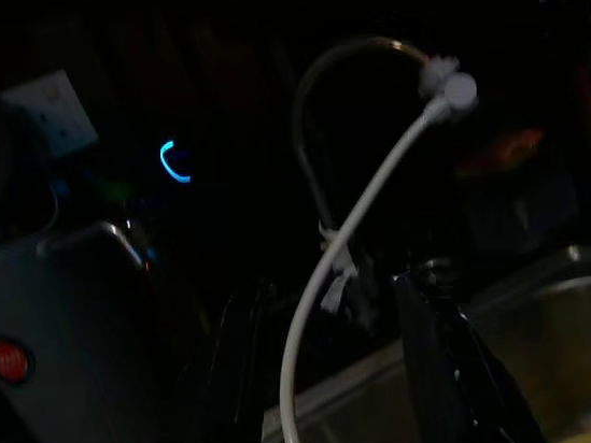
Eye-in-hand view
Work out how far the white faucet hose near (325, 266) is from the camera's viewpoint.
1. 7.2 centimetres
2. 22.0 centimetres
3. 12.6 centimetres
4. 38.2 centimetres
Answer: 4
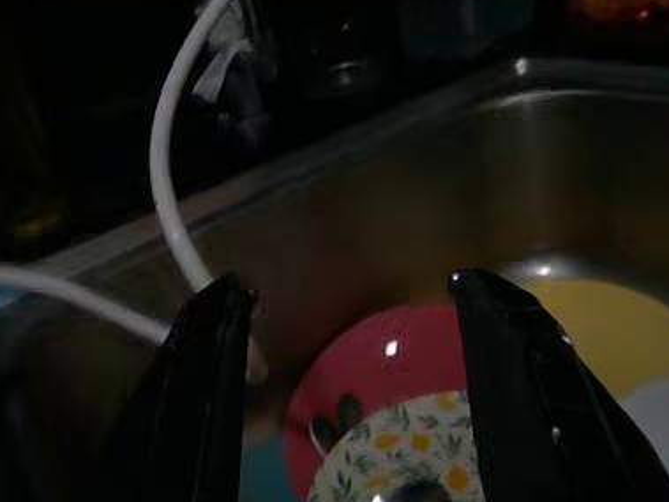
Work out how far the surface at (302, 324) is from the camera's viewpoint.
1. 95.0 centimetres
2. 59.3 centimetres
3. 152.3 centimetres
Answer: 2
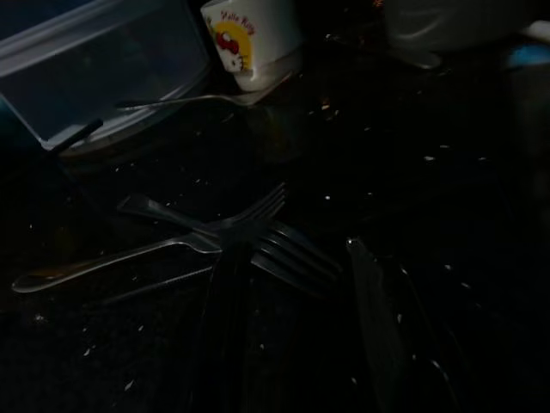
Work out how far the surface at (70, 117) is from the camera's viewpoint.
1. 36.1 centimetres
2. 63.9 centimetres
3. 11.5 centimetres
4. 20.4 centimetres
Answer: 1
